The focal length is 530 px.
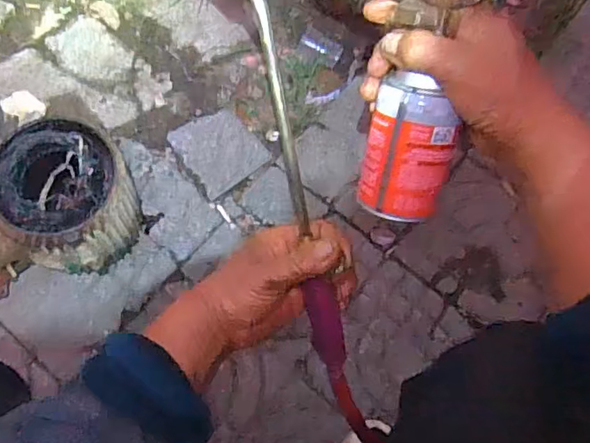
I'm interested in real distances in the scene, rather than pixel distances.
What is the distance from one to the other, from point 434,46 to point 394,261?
602mm

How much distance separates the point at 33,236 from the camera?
0.648m

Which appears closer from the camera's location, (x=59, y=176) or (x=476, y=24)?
(x=476, y=24)

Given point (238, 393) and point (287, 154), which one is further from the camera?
point (238, 393)

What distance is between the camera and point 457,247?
93.1 centimetres

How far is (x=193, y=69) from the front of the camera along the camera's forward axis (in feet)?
3.303

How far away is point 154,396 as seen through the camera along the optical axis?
0.379 meters

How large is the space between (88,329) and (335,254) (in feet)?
1.800

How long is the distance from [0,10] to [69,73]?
21.4 centimetres

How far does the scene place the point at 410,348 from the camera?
0.870 m

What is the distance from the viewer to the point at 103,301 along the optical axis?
819 millimetres

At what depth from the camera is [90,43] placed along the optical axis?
0.993 m

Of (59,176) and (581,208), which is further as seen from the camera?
(59,176)

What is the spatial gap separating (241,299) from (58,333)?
515 mm

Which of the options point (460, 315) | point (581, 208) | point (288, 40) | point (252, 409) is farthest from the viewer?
point (288, 40)

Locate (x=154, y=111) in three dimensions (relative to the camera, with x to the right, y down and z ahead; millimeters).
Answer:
(-265, -204, 967)

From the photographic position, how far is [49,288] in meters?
0.814

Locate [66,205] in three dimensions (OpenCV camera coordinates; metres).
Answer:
(-0.293, -0.019, 0.650)

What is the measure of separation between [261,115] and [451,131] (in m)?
0.626

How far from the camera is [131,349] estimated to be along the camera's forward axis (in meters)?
0.396

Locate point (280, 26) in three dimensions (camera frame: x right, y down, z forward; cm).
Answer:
(-3.5, -38.1, 104.3)

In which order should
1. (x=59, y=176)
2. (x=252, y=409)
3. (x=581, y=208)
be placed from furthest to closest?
(x=252, y=409) → (x=59, y=176) → (x=581, y=208)

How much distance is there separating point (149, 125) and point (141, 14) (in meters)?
0.248
